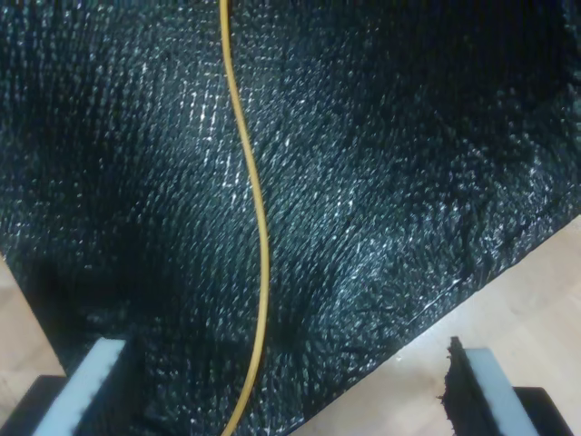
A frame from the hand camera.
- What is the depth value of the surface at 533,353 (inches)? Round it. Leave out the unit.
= 17
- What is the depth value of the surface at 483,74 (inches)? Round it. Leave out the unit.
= 17
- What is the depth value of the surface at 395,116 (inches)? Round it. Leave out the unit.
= 17
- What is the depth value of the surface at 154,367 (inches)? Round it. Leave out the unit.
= 16
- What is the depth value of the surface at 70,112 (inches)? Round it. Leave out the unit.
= 18
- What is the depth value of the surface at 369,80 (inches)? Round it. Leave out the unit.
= 17
